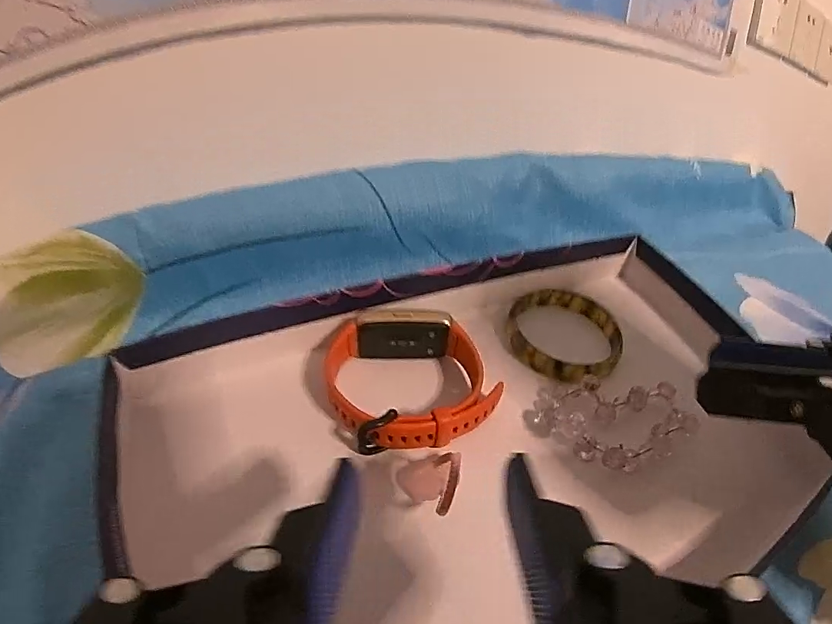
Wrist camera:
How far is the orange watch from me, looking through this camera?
206 mm
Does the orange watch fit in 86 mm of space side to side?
yes
